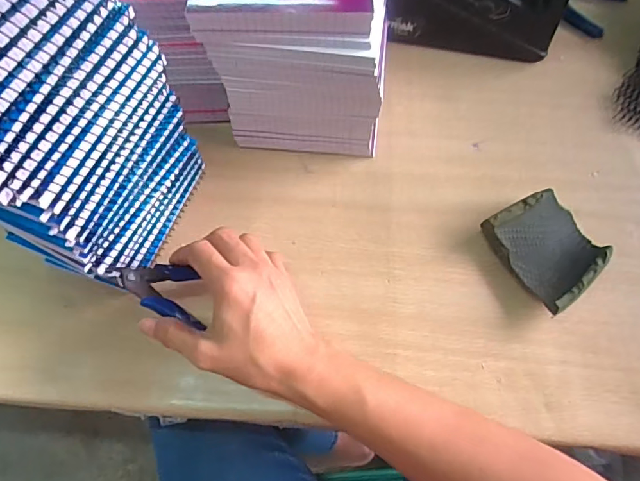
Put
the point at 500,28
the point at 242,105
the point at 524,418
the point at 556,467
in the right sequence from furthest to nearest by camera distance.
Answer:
the point at 500,28 → the point at 242,105 → the point at 524,418 → the point at 556,467

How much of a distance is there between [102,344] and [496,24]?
485mm

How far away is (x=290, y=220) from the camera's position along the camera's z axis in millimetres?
417

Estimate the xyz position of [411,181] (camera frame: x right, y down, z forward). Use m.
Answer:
(0.088, -0.057, 0.429)

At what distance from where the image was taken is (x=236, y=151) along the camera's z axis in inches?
17.62

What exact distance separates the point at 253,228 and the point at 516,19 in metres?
0.346

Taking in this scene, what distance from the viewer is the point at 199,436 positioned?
51.0 cm

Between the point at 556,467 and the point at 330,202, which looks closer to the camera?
the point at 556,467

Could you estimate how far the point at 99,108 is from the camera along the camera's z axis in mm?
272

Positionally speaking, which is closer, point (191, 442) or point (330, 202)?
point (330, 202)

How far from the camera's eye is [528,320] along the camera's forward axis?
14.56 inches

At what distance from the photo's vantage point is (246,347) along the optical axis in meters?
0.293

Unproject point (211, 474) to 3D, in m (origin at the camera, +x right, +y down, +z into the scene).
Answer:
(-0.113, 0.243, 0.487)

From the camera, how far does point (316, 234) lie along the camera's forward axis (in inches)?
16.10

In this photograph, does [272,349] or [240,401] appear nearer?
[272,349]

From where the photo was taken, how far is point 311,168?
0.439 m

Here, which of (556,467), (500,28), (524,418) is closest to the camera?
(556,467)

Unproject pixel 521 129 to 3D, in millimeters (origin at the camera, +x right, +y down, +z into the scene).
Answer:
(208, -115, 458)

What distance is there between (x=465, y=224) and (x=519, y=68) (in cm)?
21.7

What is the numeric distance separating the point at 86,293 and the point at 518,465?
0.348m

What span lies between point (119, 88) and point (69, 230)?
0.310ft

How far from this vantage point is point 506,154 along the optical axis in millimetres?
444

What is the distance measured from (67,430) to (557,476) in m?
1.230
